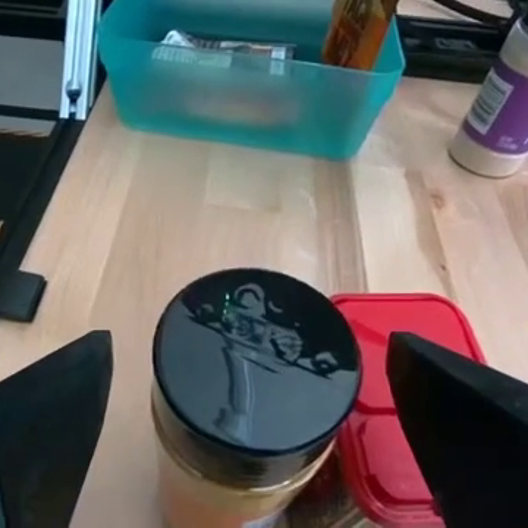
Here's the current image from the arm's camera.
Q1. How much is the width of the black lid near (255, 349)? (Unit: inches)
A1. About 1.7 inches.

